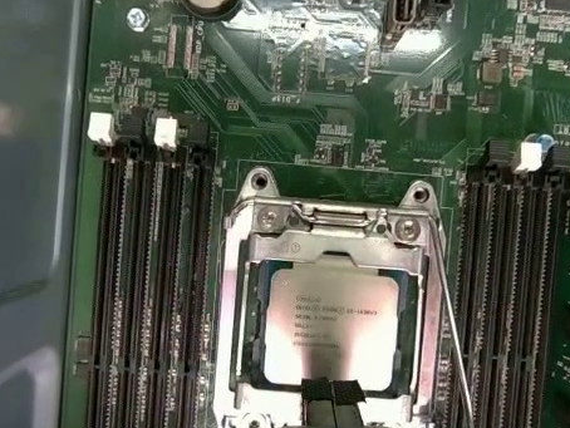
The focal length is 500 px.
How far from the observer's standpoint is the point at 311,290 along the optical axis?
0.164m

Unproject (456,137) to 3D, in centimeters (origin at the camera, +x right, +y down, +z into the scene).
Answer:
(6.0, -2.7, 17.0)

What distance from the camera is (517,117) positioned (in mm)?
170

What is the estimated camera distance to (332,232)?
0.545ft

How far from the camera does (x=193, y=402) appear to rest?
0.568 ft

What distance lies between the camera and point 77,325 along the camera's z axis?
173 mm

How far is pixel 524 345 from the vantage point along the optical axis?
0.553 feet

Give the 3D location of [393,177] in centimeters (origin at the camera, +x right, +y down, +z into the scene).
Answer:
(3.8, -1.3, 17.1)

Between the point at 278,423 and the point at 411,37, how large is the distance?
14.0 centimetres

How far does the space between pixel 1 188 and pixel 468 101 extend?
148mm

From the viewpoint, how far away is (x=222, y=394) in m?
0.173

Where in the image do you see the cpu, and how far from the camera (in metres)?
(327,324), 0.165 metres

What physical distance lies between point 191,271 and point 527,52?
0.140 meters

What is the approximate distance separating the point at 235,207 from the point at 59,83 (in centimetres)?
6.9

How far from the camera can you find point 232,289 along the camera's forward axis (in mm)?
172
